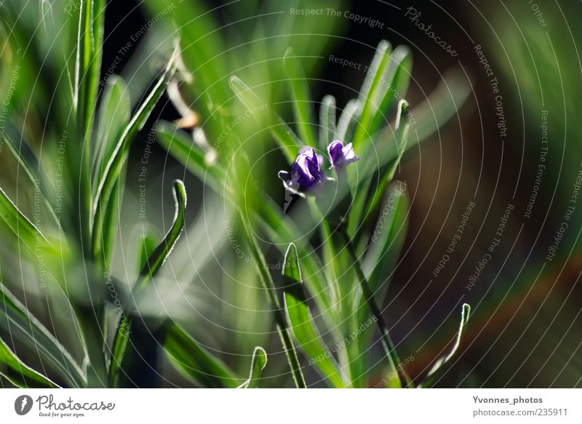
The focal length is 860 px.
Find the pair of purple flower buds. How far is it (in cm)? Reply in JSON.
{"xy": [312, 166], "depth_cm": 16.3}
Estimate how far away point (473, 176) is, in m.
0.172
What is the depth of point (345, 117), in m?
0.169
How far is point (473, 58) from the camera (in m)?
0.171
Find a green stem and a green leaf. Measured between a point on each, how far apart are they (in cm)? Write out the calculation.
Green stem: at (277, 309), depth ~ 16.8 cm
Green leaf: at (123, 153), depth ~ 16.6 cm
Offset in the image plane ~ 4.2 cm
Depth offset = 16.8 - 16.6 = 0.2 cm
Total distance = sqrt(offset in the image plane**2 + depth offset**2) = sqrt(4.2**2 + 0.2**2) = 4.2 cm
